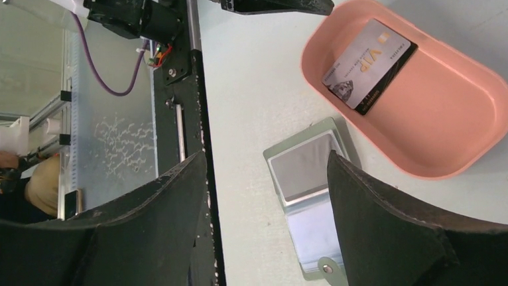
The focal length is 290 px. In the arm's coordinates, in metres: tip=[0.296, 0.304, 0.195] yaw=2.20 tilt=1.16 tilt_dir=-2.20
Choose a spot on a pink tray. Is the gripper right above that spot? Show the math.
Pink tray: at (439, 118)
Spot straight below the gripper: (366, 167)
Error right in the picture ≈ 0.071 m
Error up in the picture ≈ 0.043 m
Picture right, in the arm's axes = (cos(yaw), sin(yaw)) = (cos(2.20), sin(2.20)) = (-0.589, 0.808)
Picture up, in the arm's axes = (-sin(yaw), cos(yaw)) = (-0.808, -0.589)
Move = error right × picture right + error up × picture up = 0.071 × (-0.589, 0.808) + 0.043 × (-0.808, -0.589) = (-0.077, 0.032) m
Goal = tip + move = (0.296, 0.304) + (-0.077, 0.032) = (0.219, 0.336) m
Distance to move = √((-0.077)² + 0.032²) = 0.083 m
Lined up (within 0.02 m)? 0.083 ≥ 0.02, so no
